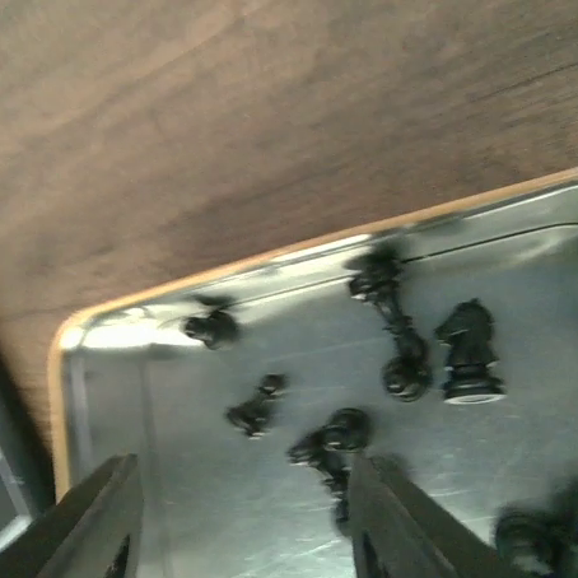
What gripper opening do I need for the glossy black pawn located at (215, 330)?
Approx. 14 mm
